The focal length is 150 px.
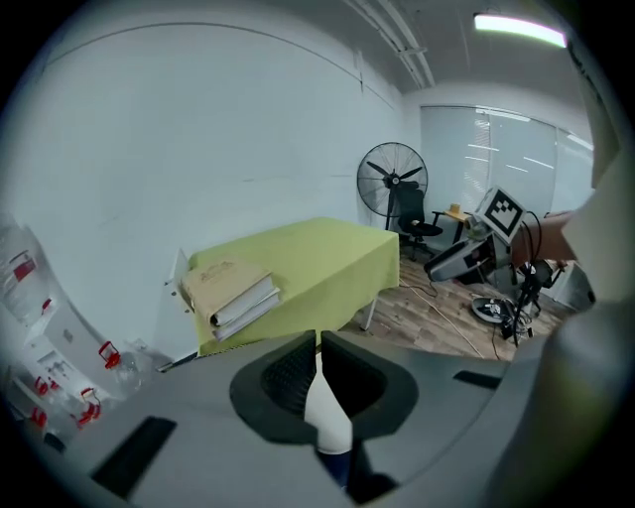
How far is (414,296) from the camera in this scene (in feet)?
4.48

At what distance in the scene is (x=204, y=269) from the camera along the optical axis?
356 mm

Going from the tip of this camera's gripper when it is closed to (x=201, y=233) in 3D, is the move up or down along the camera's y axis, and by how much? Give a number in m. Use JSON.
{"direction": "up", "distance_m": 0.179}

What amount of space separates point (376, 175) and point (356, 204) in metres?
0.40

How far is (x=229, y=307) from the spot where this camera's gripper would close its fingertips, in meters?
0.23

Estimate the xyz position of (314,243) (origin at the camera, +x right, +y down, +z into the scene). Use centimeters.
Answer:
(-1.1, -5.9, 69.2)

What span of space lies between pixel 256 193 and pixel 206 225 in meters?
0.35

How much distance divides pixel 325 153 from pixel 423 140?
207.4cm

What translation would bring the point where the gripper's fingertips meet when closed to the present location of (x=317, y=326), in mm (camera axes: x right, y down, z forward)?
(-2, 201, 397)

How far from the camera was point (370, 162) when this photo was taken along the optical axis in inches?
52.61

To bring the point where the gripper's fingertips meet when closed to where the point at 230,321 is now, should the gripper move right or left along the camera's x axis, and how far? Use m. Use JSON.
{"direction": "left", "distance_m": 0.176}

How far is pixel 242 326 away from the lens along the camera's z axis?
11.44 inches

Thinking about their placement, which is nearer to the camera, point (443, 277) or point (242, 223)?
point (443, 277)

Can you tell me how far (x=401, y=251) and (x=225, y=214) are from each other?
2.44 meters

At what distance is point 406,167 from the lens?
1.33 meters

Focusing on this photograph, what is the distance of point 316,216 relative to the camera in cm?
123.1

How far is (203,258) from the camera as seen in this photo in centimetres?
63.0

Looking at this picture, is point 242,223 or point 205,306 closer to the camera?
point 205,306

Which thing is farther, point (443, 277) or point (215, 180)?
point (215, 180)

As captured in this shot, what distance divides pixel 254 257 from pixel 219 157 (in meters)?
0.60

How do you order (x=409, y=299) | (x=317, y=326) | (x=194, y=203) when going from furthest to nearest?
(x=409, y=299), (x=194, y=203), (x=317, y=326)

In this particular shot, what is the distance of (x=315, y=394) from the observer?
14.50 inches

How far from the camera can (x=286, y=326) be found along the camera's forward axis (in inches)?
15.57

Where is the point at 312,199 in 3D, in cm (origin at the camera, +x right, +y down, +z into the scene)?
(-3.4, -45.0, 114.8)

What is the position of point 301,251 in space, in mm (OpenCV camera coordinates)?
(-63, -20, 620)

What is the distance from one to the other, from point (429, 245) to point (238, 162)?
299.4 centimetres

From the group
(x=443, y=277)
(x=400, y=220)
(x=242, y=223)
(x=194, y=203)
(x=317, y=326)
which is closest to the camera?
(x=443, y=277)
